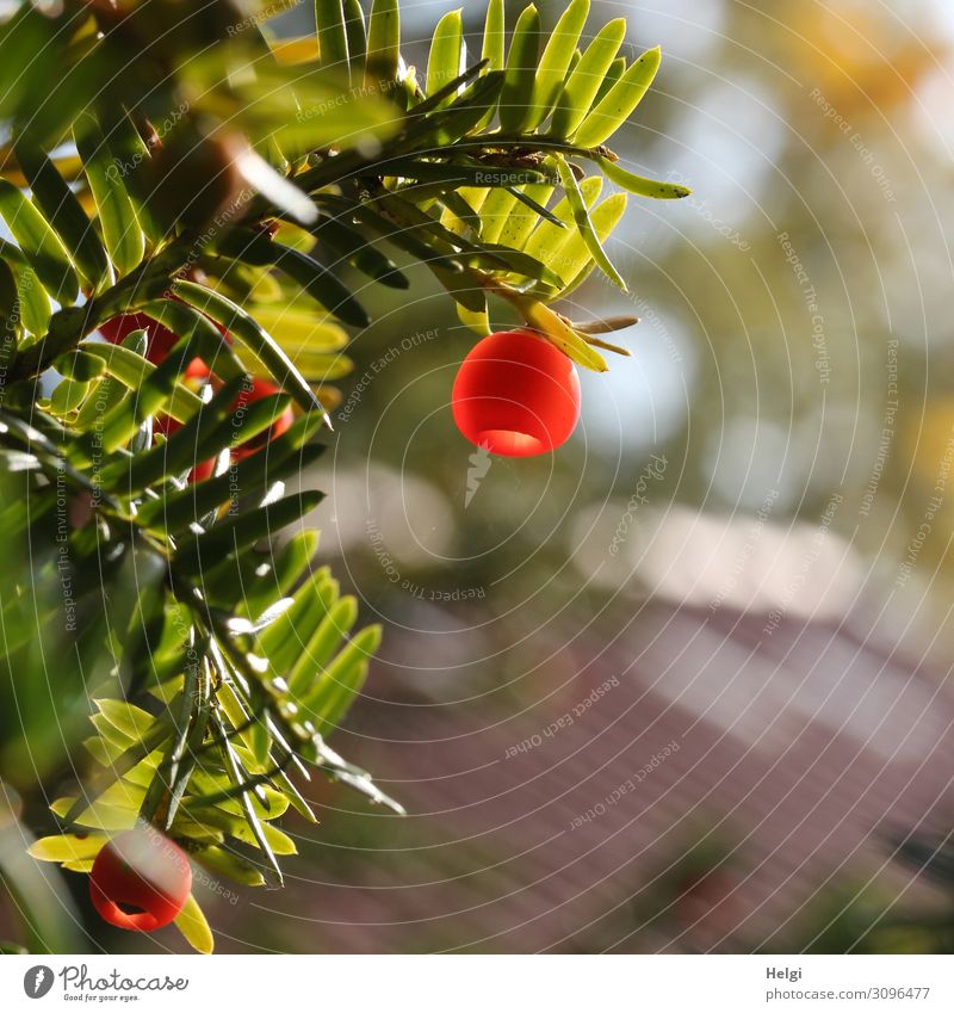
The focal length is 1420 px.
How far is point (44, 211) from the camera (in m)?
0.108
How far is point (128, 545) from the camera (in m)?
0.105
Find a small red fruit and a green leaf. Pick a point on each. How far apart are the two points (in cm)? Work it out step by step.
Small red fruit: at (516, 395), depth ~ 12.1 cm
Green leaf: at (110, 197), depth ~ 11.0 cm
Gap in the image plane ~ 3.5 cm
Depth gap = 12.1 - 11.0 = 1.1 cm
Straight-line distance = sqrt(gap in the image plane**2 + depth gap**2) = sqrt(3.5**2 + 1.1**2) = 3.7 cm
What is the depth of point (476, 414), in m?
0.125
